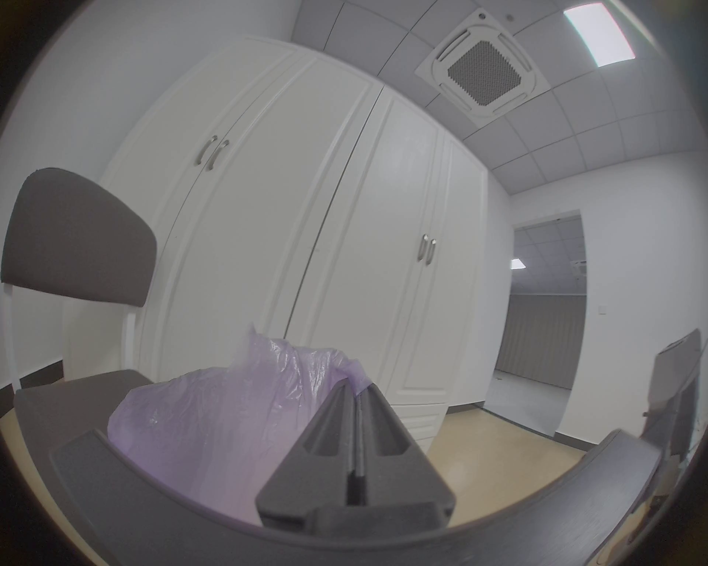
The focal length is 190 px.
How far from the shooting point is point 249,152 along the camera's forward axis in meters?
0.46

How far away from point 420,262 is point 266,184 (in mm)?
579

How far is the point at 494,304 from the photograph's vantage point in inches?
72.41

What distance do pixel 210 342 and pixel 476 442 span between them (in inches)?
71.76

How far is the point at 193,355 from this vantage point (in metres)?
0.40

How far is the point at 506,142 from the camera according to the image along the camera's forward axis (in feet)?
4.64

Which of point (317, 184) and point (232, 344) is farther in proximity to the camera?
point (317, 184)

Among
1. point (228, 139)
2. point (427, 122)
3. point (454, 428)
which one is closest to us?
point (228, 139)

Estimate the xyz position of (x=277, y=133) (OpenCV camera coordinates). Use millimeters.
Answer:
(-244, -479, 484)

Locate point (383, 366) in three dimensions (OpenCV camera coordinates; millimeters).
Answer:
(102, 285, 627)

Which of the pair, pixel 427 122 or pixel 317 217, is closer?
pixel 317 217

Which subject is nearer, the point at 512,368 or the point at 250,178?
the point at 250,178

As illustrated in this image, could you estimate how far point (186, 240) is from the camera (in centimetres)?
39.7

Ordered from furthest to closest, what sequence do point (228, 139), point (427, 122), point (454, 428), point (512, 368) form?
point (512, 368), point (454, 428), point (427, 122), point (228, 139)

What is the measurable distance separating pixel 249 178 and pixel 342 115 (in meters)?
0.43

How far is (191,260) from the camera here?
405mm

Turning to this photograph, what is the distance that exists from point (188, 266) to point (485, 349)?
2458 mm

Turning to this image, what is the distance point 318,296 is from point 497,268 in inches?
86.49

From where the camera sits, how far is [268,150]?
477mm

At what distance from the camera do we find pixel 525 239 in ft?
9.19

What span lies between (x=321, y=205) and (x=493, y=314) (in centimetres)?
219.1

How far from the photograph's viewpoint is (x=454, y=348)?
0.77m

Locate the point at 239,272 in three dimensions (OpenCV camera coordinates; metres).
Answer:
(-0.300, -0.031, 0.456)
